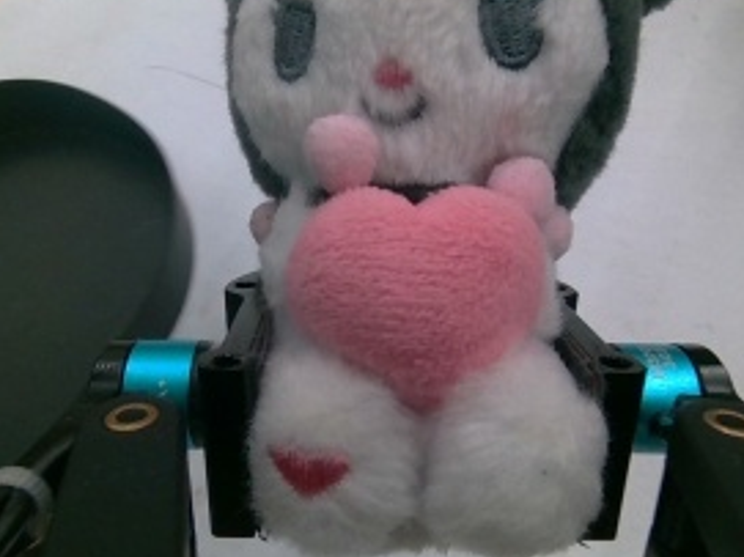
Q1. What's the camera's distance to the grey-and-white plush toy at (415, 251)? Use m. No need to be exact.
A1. 0.05 m

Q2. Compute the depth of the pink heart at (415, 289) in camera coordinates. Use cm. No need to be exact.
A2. 5 cm

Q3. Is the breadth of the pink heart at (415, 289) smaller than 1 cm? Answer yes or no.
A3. no

